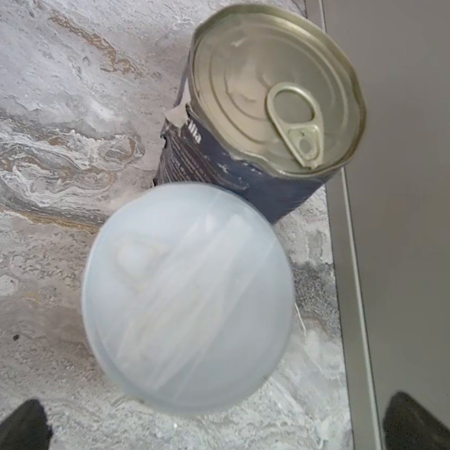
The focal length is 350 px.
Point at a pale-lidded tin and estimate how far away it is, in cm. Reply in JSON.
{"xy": [264, 124], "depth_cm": 12.6}
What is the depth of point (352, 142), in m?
0.135
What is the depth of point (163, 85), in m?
0.247
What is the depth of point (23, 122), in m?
0.210
